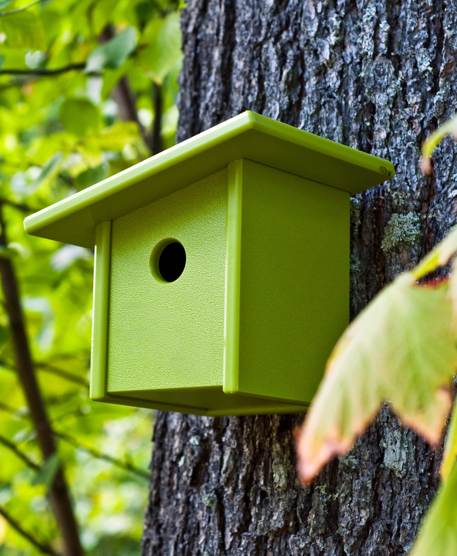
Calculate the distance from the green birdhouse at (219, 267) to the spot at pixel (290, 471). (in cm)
21.4
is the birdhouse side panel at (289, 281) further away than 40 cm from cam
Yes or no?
Yes.
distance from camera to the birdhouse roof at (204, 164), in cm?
87.7
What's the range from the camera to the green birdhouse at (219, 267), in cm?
86.8
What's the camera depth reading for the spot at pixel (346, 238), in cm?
93.5
